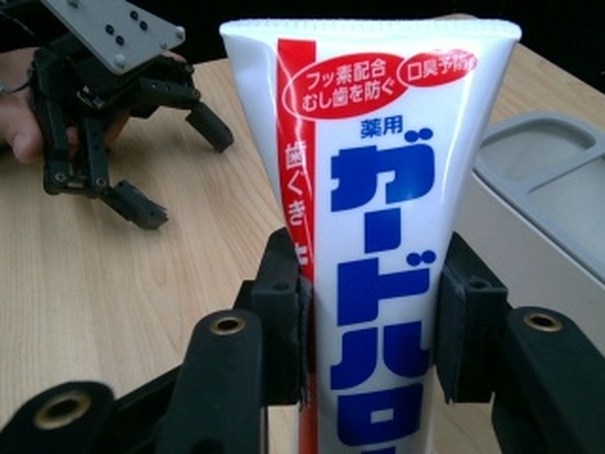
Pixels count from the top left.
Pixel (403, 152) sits 74 mm from the camera.
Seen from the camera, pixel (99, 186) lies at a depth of 270 mm.
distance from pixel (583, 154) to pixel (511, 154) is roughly 35 mm
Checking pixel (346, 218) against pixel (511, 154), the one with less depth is pixel (346, 218).
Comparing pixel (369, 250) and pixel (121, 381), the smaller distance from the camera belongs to pixel (369, 250).
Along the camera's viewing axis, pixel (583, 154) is 183 mm out.
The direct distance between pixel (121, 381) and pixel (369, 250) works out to 206 mm.
